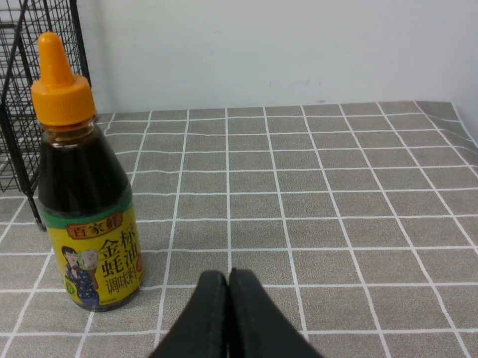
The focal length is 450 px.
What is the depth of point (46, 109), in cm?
24.3
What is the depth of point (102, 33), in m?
0.546
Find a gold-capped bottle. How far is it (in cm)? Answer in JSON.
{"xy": [84, 184], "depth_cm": 26.5}
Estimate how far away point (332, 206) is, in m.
0.415
